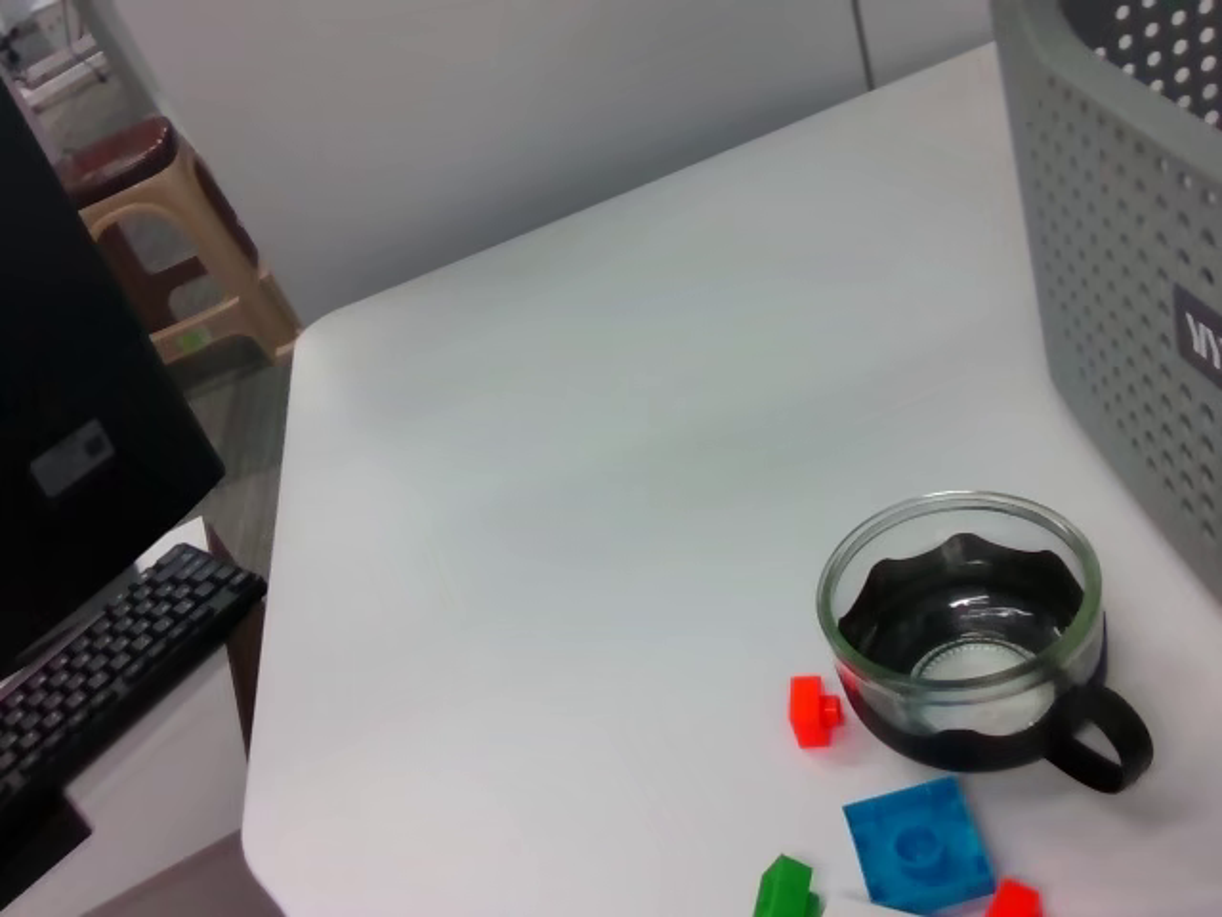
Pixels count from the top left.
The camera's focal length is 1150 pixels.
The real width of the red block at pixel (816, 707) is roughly 0.6 in.
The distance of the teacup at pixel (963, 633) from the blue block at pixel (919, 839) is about 3.0 in.
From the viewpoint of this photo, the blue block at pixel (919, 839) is 12.0 in away.
